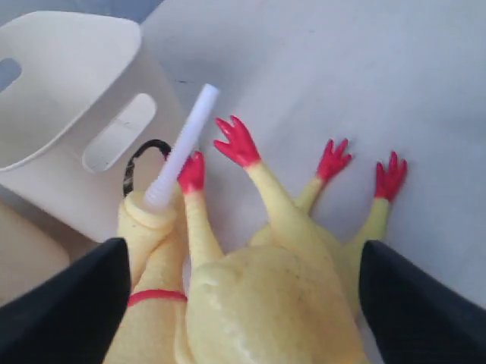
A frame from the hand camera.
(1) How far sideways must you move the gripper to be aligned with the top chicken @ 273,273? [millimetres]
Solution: Right 13 millimetres.
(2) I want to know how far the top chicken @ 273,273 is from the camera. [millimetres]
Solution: Roughly 168 millimetres.
